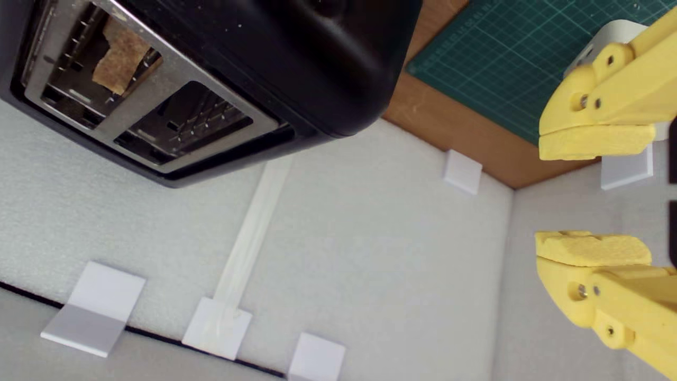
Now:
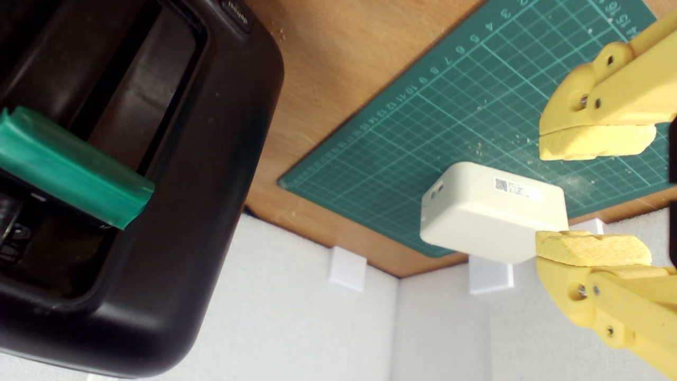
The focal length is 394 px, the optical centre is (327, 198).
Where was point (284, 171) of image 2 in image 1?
[416, 52]
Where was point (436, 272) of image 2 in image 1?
[559, 177]
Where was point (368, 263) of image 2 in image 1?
[483, 170]
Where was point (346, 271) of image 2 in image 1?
[461, 174]
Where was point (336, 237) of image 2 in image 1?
[453, 139]
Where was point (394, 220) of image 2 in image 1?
[524, 108]
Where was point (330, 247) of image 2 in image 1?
[445, 151]
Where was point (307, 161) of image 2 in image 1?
[443, 35]
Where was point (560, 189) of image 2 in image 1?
out of view
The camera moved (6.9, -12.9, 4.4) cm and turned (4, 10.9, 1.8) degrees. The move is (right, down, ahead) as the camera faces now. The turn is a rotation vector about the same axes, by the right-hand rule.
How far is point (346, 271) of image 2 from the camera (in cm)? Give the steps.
In image 1: (461, 174)
Lens distortion: small
Without the rotation = (461, 174) rotated by (-4, -10.9, -1.8) degrees = (381, 199)
Parallax in y = 199 - 271 = -72 px
Pixels from centre = 199 - 198 = 1 px
Depth = (focal length * move down - pixels from centre * move ahead) / parallax = (394 * (-12.9) - 1 * 4.4) / (-72) = (-5082.6 - 4.4) / (-72) = -5087 / (-72) = 70.7 cm
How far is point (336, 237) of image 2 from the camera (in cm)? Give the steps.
In image 1: (453, 139)
Lens distortion: small
Without the rotation = (453, 139) rotated by (-4, -10.9, -1.8) degrees = (372, 166)
Parallax in y = 166 - 237 = -71 px
Pixels from centre = 166 - 198 = -32 px
Depth = (focal length * move down - pixels from centre * move ahead) / parallax = (394 * (-12.9) - (-32) * 4.4) / (-71) = (-5082.6 - (-140.8)) / (-71) = -4941.8 / (-71) = 69.6 cm
